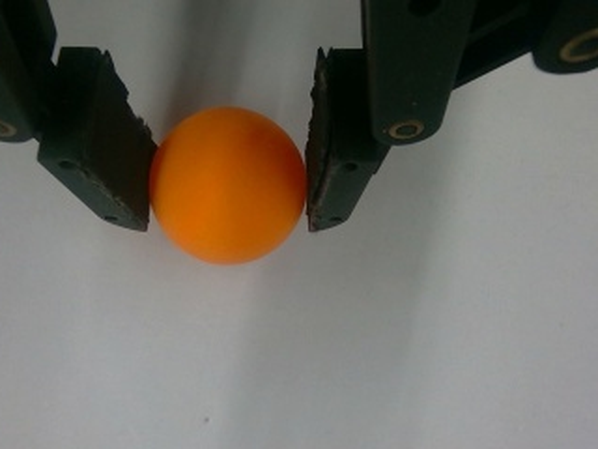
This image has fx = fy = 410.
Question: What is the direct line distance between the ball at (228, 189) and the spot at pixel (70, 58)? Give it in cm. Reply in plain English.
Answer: Straight line: 3.8 centimetres.

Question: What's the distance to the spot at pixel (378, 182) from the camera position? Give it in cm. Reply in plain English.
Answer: 15.6 centimetres, roughly.

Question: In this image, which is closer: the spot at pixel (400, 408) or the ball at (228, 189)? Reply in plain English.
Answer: Looks like the ball at (228, 189).

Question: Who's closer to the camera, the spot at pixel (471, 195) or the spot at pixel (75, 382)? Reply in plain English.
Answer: The spot at pixel (75, 382) is nearer the lens.

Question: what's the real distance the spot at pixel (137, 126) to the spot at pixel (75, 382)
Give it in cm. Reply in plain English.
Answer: It's about 8.8 centimetres.

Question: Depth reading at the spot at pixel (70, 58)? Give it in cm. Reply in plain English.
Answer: The spot at pixel (70, 58) sits about 6.9 centimetres away.

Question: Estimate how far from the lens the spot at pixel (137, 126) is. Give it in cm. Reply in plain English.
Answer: I'd estimate 8.8 centimetres.

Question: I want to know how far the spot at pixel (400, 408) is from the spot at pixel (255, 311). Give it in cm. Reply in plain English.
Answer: It's about 6.9 centimetres.

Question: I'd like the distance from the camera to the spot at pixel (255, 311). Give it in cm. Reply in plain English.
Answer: Looks like 14.1 centimetres.

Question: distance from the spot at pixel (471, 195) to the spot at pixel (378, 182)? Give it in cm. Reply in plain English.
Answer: roughly 4.2 centimetres

